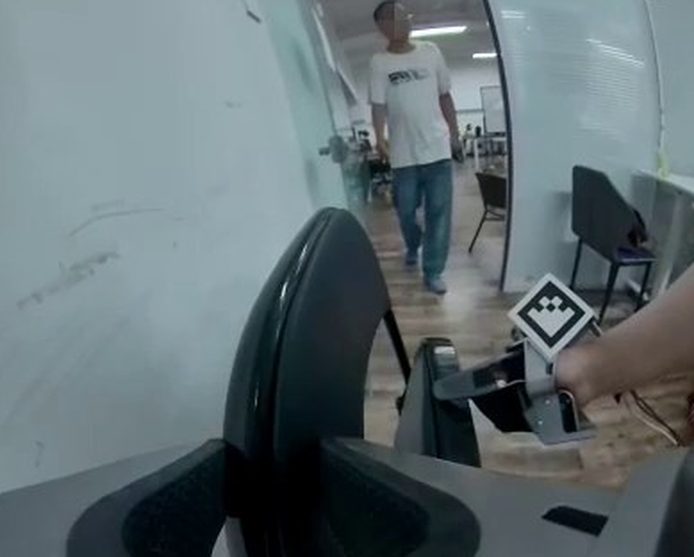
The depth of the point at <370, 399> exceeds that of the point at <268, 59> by fifty-eight centimetres.
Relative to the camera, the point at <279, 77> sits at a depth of sixty-eight centimetres.
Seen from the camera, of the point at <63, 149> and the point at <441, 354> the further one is the point at <441, 354>.
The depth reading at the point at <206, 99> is thirty-four centimetres.
